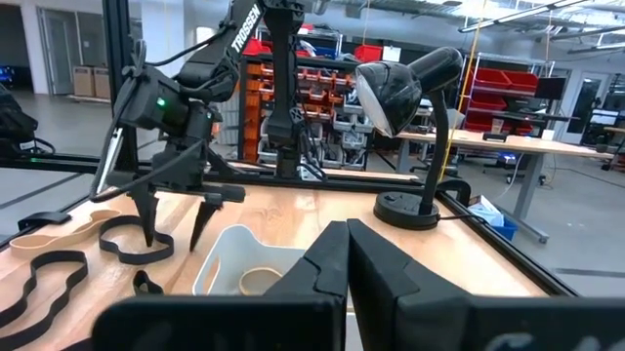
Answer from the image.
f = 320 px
(1) I want to know how far the spot at (580, 238) is from the camera.
Solution: About 2.64 meters
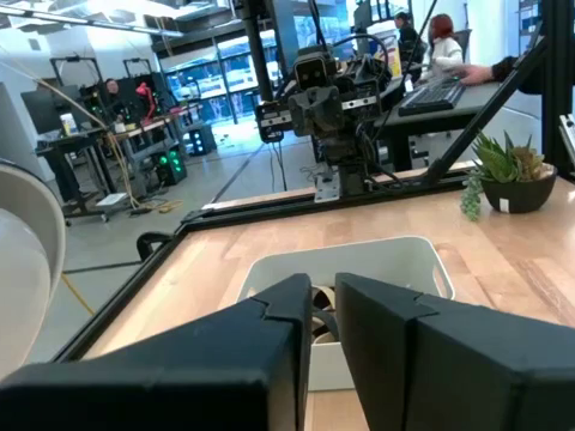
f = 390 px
(2) I want to know how far the spot at (158, 77) is from the camera.
Solution: About 4.59 meters
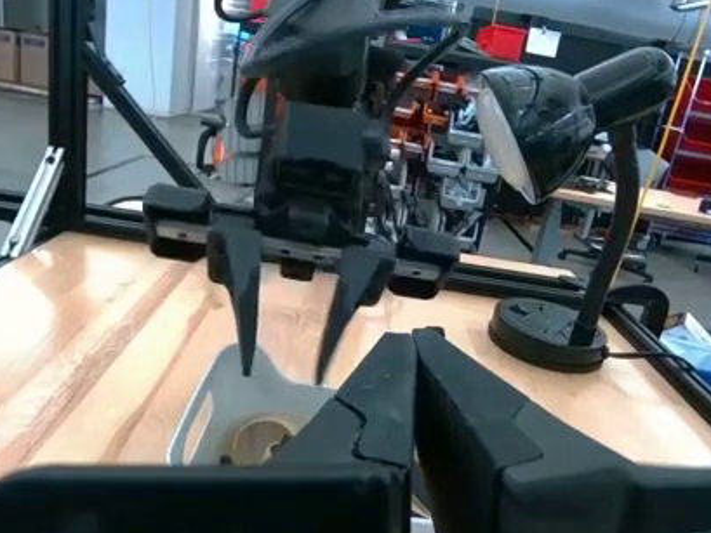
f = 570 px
(3) I want to know how far the spot at (440, 318) is from the camera.
Solution: About 0.65 meters
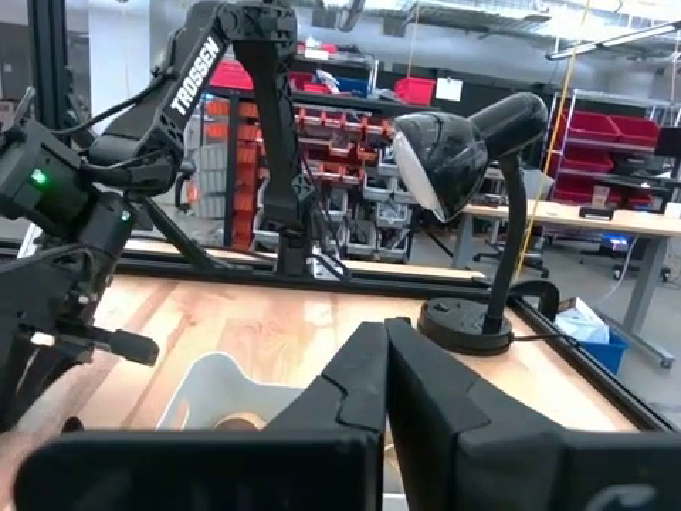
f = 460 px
(4) I want to know how far the spot at (666, 117) is from the camera.
Solution: About 4.74 meters
